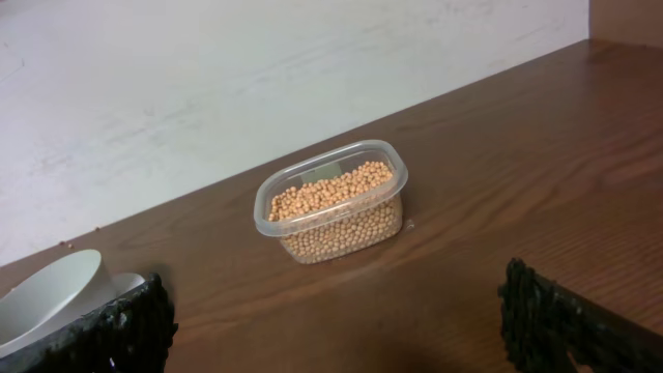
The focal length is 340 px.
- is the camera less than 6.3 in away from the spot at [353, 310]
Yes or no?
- No.
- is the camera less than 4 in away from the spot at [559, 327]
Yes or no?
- Yes.
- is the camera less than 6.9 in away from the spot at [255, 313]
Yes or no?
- No.
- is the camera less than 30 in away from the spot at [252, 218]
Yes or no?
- Yes.
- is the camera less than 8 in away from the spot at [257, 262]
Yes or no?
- No.
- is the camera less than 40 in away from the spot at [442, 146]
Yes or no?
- Yes.
